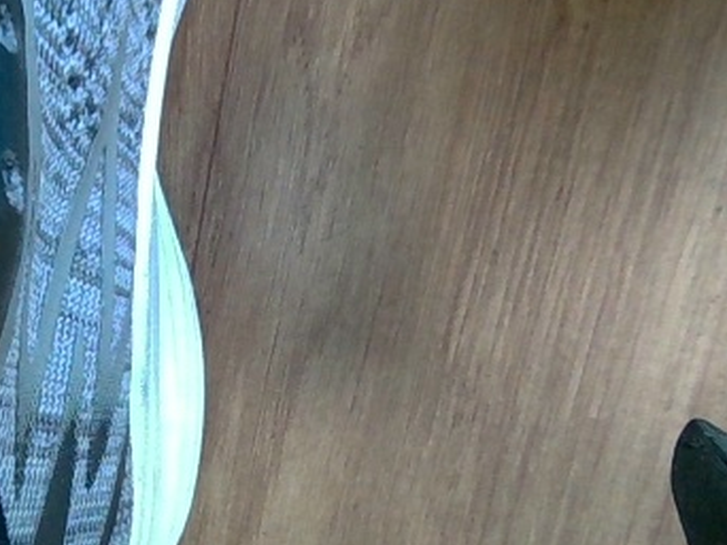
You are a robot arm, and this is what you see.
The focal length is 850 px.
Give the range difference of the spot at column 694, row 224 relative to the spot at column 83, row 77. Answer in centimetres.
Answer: 9.3 centimetres
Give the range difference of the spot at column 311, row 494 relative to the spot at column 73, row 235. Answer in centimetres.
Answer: 9.4 centimetres
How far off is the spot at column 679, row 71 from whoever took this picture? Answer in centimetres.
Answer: 17.6 centimetres
